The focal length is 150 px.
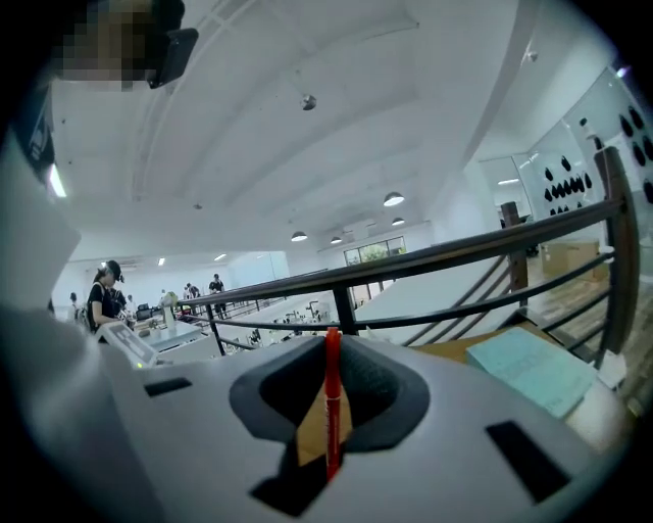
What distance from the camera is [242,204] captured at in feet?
12.175

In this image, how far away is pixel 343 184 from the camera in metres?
4.089

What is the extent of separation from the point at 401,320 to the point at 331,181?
4.114 m

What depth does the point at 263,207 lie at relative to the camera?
415.0cm

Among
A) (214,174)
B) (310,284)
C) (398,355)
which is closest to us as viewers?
(398,355)

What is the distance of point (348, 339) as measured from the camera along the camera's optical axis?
97 millimetres

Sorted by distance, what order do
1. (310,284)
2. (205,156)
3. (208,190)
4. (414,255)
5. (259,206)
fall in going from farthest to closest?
(259,206) > (208,190) > (205,156) > (310,284) > (414,255)

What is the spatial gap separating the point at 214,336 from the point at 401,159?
4.773 meters

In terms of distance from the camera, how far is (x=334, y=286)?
1.909 feet

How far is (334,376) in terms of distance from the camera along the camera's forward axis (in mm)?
98

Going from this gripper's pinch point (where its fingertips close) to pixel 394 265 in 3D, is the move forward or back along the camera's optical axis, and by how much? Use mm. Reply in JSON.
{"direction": "forward", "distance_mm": 372}

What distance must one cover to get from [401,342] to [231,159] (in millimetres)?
4188

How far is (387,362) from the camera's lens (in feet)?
0.217

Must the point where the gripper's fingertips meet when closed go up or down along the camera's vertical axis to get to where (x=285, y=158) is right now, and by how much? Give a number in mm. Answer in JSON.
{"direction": "up", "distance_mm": 2187}

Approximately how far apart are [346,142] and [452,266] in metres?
3.461

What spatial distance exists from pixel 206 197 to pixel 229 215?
806 millimetres

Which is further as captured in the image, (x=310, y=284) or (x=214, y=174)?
(x=214, y=174)

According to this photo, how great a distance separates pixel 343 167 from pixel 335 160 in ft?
1.052

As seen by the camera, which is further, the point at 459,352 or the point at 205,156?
the point at 205,156

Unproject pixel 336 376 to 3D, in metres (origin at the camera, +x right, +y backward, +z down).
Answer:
(0.002, -0.098, 0.088)

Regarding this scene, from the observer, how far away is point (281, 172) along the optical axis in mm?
3164

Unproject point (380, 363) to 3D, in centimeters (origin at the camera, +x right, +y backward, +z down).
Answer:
(2.4, -6.7, 5.3)

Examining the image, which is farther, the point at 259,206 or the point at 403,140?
the point at 259,206

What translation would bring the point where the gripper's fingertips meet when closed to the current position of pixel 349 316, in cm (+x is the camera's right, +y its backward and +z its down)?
(7.0, -46.6, 16.9)

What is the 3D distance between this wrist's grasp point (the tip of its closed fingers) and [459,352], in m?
0.432

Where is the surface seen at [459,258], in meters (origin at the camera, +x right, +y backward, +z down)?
(0.387, -0.392, 0.000)

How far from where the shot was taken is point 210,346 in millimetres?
560
